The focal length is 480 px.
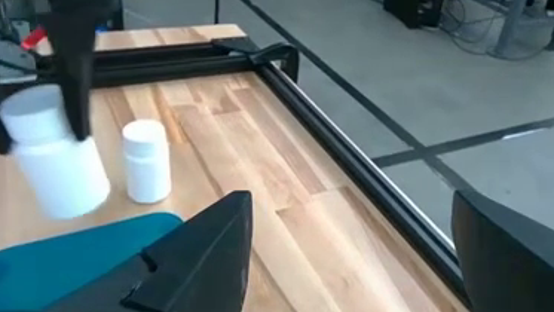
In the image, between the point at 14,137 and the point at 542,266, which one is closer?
the point at 542,266

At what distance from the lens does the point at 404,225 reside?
0.444 metres

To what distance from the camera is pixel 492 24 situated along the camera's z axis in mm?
3560

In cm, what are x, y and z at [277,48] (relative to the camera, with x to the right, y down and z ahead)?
(0.2, -15.7, 70.0)

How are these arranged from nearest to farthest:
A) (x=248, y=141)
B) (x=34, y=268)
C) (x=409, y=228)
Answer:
(x=34, y=268)
(x=409, y=228)
(x=248, y=141)

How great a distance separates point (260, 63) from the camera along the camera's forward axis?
2.283 feet

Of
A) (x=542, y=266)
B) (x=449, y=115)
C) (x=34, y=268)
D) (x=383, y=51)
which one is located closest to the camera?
(x=542, y=266)

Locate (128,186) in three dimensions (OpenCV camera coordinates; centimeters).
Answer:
(-13.6, 2.7, 46.1)

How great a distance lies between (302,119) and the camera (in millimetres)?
604

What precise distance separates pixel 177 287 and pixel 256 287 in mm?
339

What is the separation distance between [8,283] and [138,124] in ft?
0.553

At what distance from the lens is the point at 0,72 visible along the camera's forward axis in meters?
0.589

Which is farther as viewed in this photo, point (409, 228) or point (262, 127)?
point (262, 127)

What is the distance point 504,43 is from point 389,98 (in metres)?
1.225

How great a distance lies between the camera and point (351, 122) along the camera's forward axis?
2.331 m

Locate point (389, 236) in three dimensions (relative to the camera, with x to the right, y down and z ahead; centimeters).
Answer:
(10.7, 7.6, 45.0)

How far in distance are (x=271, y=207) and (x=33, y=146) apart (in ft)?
0.817

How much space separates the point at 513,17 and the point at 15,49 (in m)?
3.227

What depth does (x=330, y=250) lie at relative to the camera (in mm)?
431

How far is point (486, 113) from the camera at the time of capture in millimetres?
2517

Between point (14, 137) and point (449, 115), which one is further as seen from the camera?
point (449, 115)

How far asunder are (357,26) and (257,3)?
79.3 cm

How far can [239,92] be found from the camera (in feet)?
2.161
